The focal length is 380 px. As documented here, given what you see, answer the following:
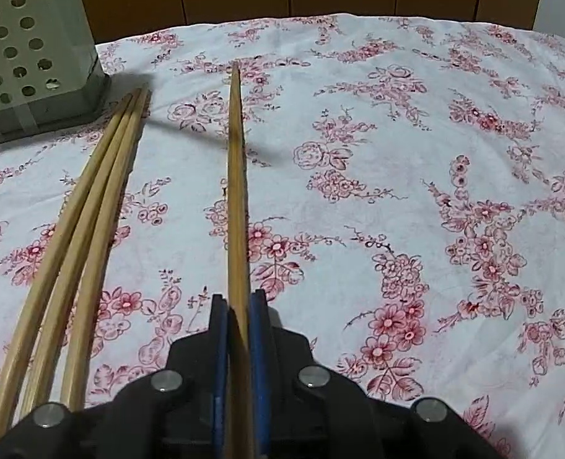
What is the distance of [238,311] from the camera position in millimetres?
131

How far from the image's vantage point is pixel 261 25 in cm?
28.4

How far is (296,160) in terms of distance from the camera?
0.183 m

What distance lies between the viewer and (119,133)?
0.191 m

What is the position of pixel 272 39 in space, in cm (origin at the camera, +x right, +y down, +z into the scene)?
(-0.5, -14.5, 26.7)

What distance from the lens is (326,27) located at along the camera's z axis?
283mm

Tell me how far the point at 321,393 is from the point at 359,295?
0.066 metres

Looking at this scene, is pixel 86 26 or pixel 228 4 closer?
pixel 86 26

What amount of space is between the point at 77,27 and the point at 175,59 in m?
0.086

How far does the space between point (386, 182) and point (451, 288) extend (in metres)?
0.061

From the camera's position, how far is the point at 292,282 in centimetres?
14.2

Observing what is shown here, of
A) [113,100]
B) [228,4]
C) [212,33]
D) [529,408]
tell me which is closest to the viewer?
[529,408]

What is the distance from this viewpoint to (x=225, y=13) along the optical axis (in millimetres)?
1196

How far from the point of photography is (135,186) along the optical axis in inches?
6.81

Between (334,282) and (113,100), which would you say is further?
(113,100)

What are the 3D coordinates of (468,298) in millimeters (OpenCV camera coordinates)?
(74, 27, 135)

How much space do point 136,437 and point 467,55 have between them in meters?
0.329

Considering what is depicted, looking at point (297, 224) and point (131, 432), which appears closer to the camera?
point (131, 432)

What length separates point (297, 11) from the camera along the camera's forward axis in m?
1.230

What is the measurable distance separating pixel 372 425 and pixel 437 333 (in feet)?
0.237

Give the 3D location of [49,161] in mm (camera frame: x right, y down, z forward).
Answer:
(-133, -38, 187)

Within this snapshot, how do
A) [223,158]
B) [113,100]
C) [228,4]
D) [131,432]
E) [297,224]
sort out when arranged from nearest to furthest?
[131,432], [297,224], [223,158], [113,100], [228,4]

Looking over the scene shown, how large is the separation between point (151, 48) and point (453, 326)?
281mm
